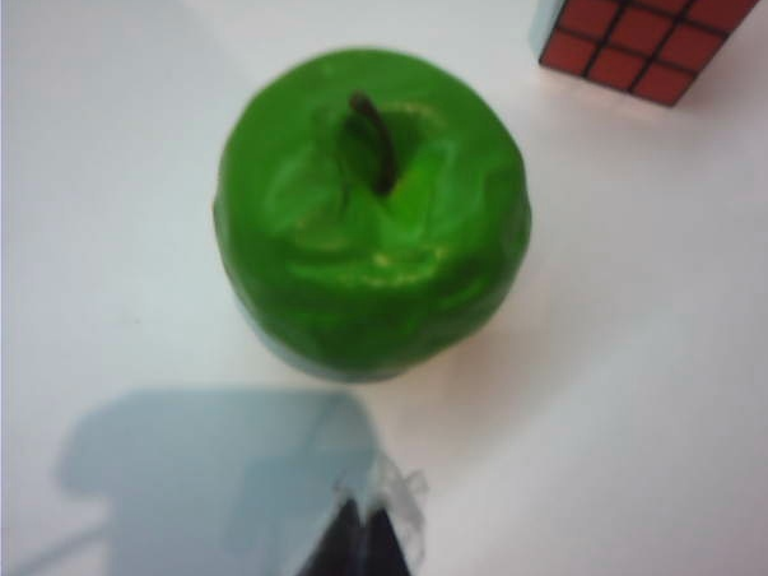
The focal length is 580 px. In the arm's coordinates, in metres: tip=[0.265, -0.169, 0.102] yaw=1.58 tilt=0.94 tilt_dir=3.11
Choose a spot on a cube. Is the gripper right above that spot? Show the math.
Cube: at (641, 41)
Where the gripper would land: (363, 542)
Gap right in the picture ~ 0.089 m
Gap up in the picture ~ 0.167 m
Picture right, in the arm's axes = (cos(yaw), sin(yaw)) = (cos(1.58), sin(1.58)) = (-0.009, 1.000)
Picture up, in the arm's axes = (-sin(yaw), cos(yaw)) = (-1.000, -0.009)
Move = gap right * picture right + gap up * picture up = 0.089 * (-0.009, 1.000) + 0.167 * (-1.000, -0.009) = (-0.168, 0.087) m
Target = tip + move = (0.265, -0.169) + (-0.168, 0.087) = (0.097, -0.082) m
Length of the move = sqrt((-0.168)**2 + 0.087**2) = 0.189 m
Lined up (within 0.02 m)? 0.189 >= 0.02, so no
